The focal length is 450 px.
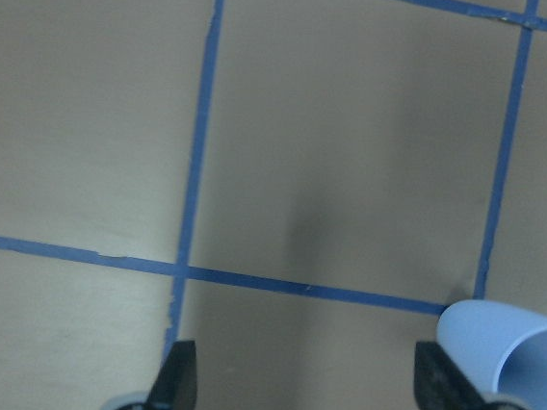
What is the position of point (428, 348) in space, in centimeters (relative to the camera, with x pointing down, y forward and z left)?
(4.6, 14.4, -4.9)

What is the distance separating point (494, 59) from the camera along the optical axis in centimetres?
44.0

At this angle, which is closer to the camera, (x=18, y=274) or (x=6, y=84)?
(x=6, y=84)

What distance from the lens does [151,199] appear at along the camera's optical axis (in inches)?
17.50

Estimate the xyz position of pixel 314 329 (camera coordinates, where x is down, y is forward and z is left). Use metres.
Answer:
(0.128, 0.460, -0.042)

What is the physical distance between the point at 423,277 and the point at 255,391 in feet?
0.685

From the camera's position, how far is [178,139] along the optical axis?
0.440 m

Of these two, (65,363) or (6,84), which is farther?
(65,363)

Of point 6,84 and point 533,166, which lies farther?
point 533,166

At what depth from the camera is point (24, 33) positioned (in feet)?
1.358

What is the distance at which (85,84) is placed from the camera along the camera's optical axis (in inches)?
16.84

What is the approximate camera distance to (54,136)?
43.3 centimetres

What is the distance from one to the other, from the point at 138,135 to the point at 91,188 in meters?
0.070

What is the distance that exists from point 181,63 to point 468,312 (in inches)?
14.11

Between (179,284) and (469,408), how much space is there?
0.366m

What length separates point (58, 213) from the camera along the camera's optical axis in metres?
0.442

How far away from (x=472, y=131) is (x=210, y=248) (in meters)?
0.287

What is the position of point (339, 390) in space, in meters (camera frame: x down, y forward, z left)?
(0.193, 0.468, -0.069)

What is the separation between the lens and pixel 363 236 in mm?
453

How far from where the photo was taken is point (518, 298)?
1.518 feet

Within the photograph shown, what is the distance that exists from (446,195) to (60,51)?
40.2 centimetres
